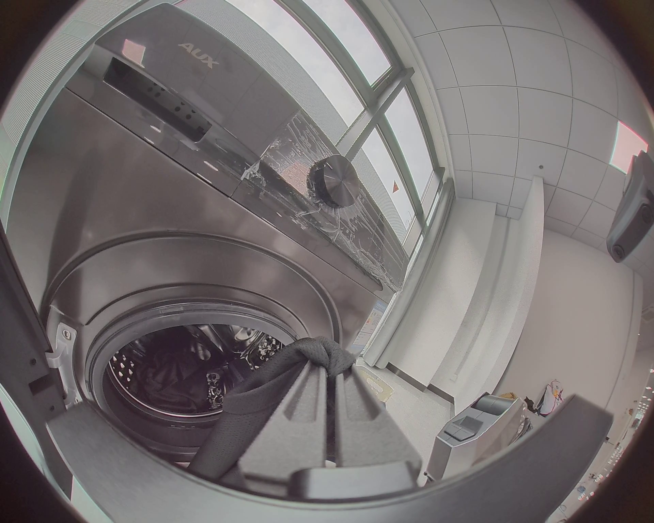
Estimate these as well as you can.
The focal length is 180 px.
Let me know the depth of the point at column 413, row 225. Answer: 211 centimeters
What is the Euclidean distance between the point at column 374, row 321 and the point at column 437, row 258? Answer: 235 centimeters
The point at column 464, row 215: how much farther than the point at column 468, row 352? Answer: 44 centimeters
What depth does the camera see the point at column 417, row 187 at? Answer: 194 centimeters
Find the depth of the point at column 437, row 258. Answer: 222 centimeters
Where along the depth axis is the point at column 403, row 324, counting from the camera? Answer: 205 centimeters
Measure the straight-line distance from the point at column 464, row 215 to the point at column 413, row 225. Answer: 98 centimeters
